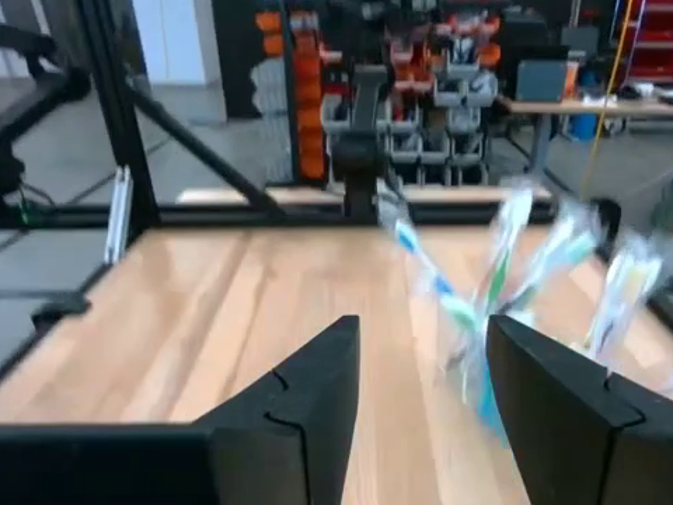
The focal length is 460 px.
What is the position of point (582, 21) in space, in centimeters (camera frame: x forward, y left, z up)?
(375.3, -214.8, 201.7)

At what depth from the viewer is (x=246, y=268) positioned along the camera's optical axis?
2.167 feet

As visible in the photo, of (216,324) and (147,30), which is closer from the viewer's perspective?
(216,324)

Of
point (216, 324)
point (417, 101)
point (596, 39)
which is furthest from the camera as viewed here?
point (596, 39)

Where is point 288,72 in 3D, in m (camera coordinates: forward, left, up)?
(2.546, 0.262, 0.998)

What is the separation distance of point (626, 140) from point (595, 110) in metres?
2.441

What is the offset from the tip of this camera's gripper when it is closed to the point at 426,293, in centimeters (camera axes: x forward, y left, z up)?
(47.4, -9.7, -3.5)

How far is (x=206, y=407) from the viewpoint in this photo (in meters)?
0.433

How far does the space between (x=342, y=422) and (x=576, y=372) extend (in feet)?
0.136

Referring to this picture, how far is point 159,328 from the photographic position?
1.783 ft

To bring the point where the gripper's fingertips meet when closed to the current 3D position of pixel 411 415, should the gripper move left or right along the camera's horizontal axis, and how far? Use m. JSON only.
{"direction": "right", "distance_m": 0.048}

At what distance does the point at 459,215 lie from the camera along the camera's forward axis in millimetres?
754

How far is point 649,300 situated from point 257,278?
0.509 meters

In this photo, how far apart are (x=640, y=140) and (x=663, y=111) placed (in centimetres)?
232.4

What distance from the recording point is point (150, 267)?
675mm

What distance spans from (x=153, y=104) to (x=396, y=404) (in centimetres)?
55.5

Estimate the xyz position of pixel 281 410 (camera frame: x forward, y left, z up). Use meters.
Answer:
(0.062, 0.007, -0.021)

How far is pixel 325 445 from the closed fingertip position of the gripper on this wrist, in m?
0.044

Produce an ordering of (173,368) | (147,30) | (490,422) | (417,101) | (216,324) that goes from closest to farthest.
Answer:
(490,422) < (173,368) < (216,324) < (417,101) < (147,30)

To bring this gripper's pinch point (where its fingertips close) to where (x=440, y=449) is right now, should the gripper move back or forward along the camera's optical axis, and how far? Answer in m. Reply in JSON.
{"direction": "forward", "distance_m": 0.267}

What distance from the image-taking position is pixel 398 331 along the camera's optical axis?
1.698 ft

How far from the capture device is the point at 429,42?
2.105 meters

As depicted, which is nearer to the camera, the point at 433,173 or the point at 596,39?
the point at 433,173

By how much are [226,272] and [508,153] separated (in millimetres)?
3395

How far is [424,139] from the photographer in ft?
7.586

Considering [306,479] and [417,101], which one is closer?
[306,479]

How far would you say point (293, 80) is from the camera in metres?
2.542
